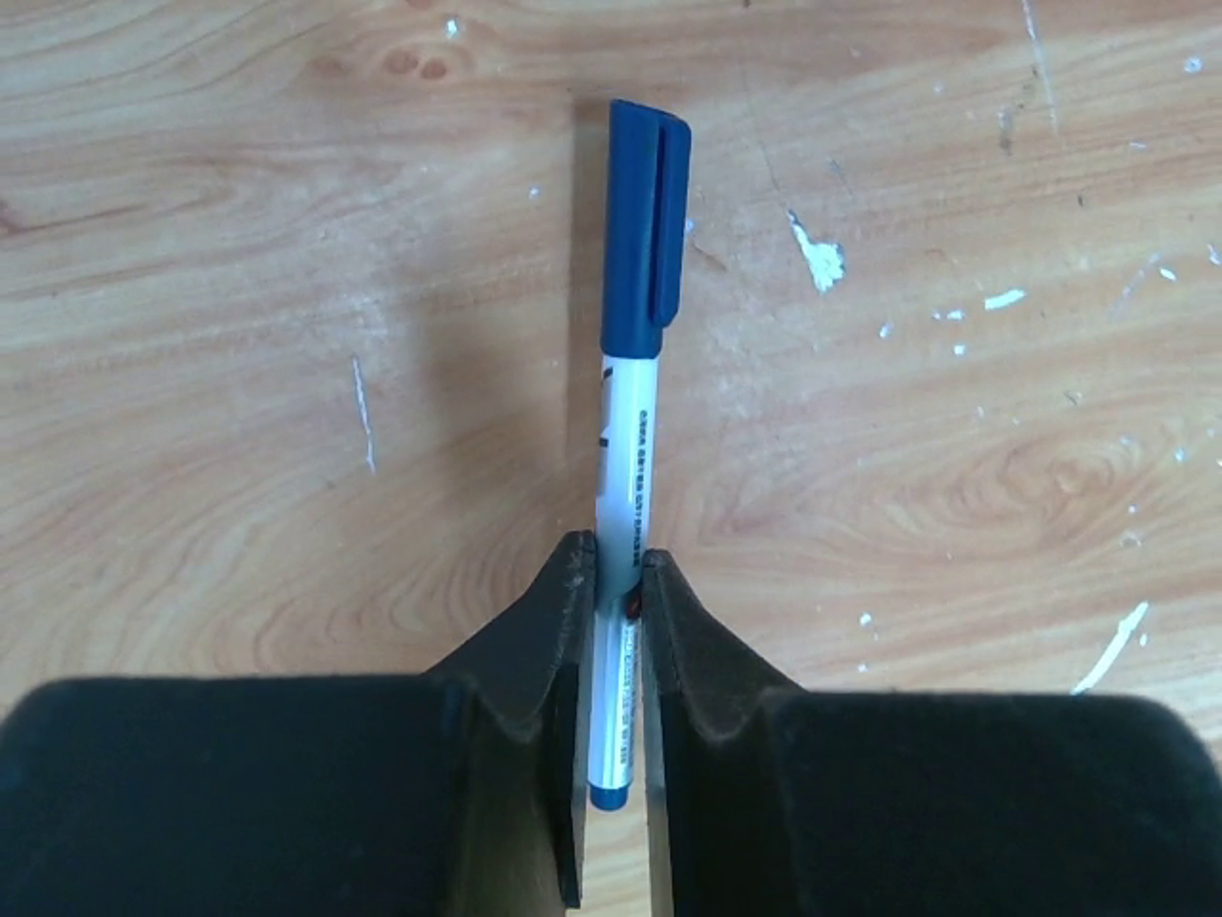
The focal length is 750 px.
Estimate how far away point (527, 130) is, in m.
0.130
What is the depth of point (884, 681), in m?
0.188
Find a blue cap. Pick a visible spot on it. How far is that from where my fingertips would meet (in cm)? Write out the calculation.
Where the fingertips would meet: pixel (619, 558), depth ≈ 14.9 cm
Blue cap: pixel (652, 142), depth ≈ 12.0 cm
Ahead = object depth - fingertip depth = 12.0 - 14.9 = -2.9 cm
Right of the fingertips ≈ 0.5 cm
Down from the fingertips ≈ -7.1 cm
Total distance = √(ahead² + right² + down²) = √((-2.9)² + 0.5² + (-7.1)²) = 7.7 cm
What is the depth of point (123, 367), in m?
0.134
